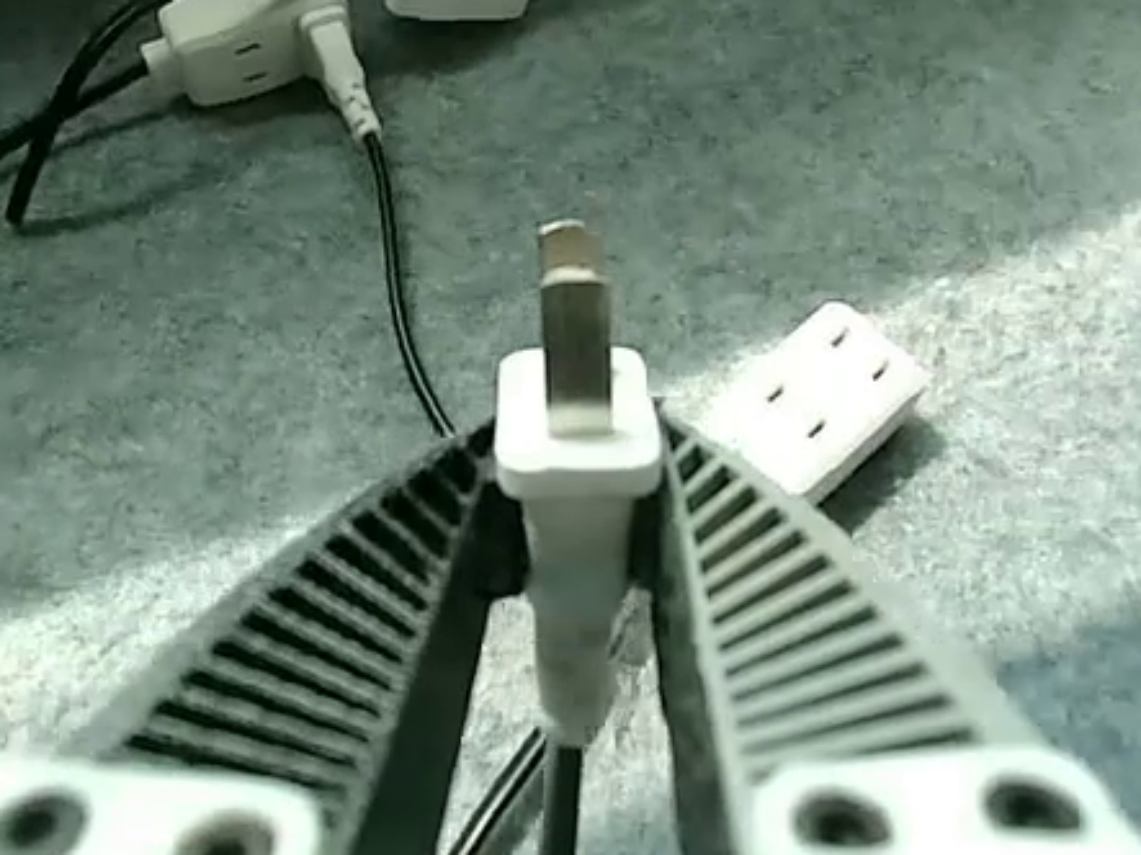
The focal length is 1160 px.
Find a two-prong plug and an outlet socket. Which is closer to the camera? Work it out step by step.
Two-prong plug: pixel (578, 408), depth ~ 11.4 cm
Outlet socket: pixel (817, 397), depth ~ 26.2 cm
Comparison: 11.4 < 26.2
Closer: two-prong plug
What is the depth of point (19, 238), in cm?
29.8
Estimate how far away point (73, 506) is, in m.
0.253
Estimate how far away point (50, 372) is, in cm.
27.3
